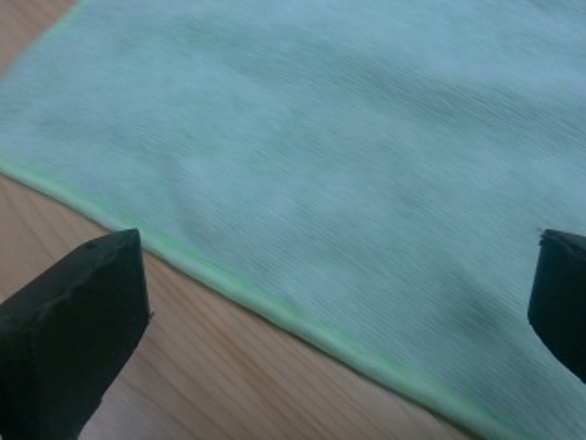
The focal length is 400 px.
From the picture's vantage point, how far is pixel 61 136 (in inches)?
6.07

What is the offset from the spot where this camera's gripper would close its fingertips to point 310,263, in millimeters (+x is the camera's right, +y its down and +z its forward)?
(-6, 7, 13)

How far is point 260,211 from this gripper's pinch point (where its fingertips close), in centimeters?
3.2

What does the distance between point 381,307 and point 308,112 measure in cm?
7.6

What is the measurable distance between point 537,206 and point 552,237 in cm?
5.7

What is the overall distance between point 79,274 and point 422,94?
131 millimetres

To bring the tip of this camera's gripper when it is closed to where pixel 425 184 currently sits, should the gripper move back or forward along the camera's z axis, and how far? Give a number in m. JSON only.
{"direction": "forward", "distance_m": 0.022}

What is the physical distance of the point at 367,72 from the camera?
15.6cm

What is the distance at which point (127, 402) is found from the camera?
11.2cm

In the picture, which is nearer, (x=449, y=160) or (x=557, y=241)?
(x=557, y=241)

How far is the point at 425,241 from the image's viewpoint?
12.5cm

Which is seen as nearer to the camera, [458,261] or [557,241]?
[557,241]

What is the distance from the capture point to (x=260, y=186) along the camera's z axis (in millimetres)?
138

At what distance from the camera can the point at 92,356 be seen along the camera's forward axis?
6.8 cm

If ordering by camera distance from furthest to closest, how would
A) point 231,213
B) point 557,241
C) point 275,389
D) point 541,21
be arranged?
point 541,21 > point 231,213 > point 275,389 > point 557,241

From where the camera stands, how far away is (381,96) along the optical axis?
151 millimetres

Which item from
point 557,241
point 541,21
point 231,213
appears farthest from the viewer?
point 541,21

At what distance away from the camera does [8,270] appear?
13.2 centimetres

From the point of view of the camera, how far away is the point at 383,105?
0.15 metres

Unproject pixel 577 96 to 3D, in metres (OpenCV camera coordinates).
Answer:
(0.106, -0.046, 0.144)

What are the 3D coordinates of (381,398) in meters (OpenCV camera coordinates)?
(0.024, 0.049, 0.108)

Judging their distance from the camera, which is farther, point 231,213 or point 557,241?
point 231,213

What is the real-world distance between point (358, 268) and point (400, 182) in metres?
0.03

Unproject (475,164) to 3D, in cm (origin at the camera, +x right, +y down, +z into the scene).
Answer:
(6.3, -1.9, 13.5)

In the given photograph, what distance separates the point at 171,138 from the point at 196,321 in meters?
0.07

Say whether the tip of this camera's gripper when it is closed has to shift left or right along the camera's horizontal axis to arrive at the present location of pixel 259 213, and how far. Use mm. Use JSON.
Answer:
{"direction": "left", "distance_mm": 23}

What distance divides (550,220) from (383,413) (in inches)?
3.14
